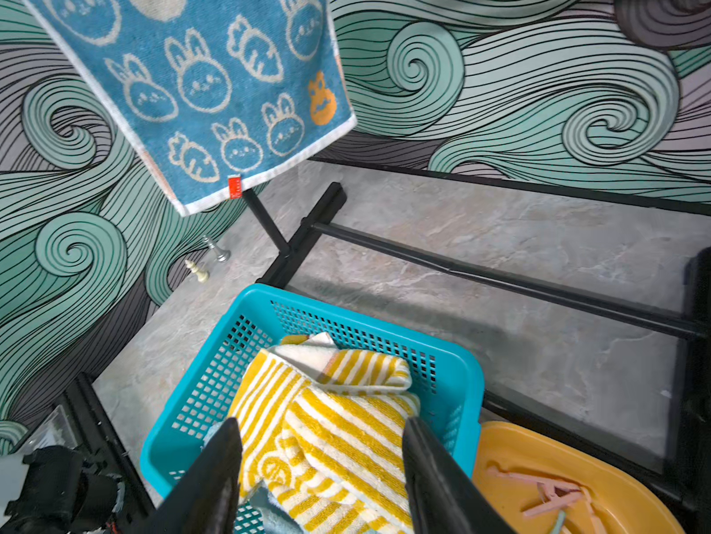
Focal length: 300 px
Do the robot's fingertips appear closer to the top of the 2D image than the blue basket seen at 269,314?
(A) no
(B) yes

(A) no

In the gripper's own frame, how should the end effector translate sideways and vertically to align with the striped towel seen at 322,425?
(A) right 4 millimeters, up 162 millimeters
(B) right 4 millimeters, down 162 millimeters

(B) right 4 millimeters, down 162 millimeters

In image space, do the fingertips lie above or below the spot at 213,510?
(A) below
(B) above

(B) above

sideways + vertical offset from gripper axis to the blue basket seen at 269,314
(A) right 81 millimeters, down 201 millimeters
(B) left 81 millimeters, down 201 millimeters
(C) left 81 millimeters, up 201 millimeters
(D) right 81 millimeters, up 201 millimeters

(B) left 81 millimeters, down 201 millimeters

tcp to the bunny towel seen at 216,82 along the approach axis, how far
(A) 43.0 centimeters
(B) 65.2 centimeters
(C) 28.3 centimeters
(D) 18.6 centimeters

(C) 28.3 centimeters

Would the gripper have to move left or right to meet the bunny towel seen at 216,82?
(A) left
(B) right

(A) left

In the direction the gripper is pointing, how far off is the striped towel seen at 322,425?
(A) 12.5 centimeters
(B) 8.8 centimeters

(A) 12.5 centimeters

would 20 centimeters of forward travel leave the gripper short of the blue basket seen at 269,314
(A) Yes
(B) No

(A) Yes

